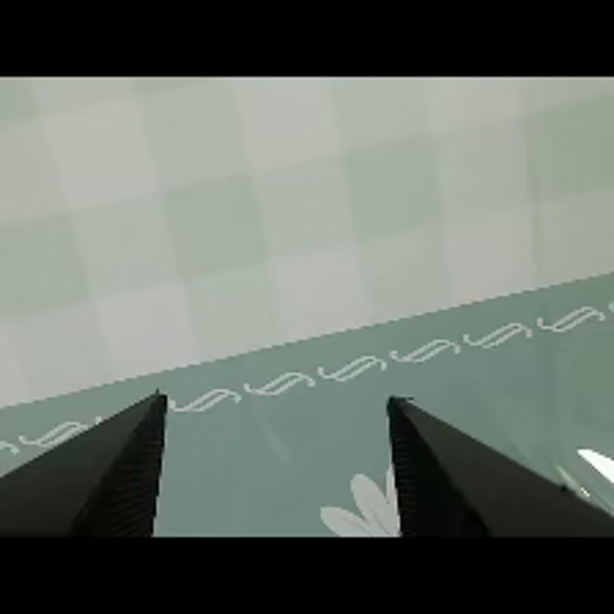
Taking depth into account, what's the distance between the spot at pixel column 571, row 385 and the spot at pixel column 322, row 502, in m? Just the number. 0.135
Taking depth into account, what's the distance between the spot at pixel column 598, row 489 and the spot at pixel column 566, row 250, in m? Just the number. 0.127
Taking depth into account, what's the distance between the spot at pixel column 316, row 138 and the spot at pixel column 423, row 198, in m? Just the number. 0.054
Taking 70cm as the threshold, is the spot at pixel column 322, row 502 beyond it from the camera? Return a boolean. false
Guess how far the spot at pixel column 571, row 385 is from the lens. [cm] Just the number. 32.0
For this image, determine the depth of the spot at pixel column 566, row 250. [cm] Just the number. 30.2
